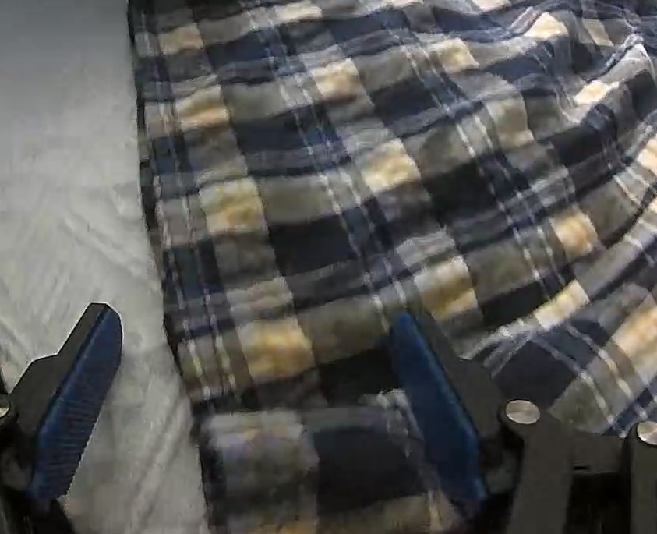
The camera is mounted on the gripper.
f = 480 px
the plaid pants at (457,112) depth (inches) ... 6.2
the white bench at (29,112)/point (517,383) closer to camera ... point (517,383)
nearest to cam (point (648,47)|point (85,470)) ... point (85,470)
more distant: point (413,422) or point (61,443) ... point (413,422)
the plaid pants at (457,112) distance from the white bench at (29,112) (inches) ... 6.2
point (624,415) distance from viewpoint (inches) ... 4.5
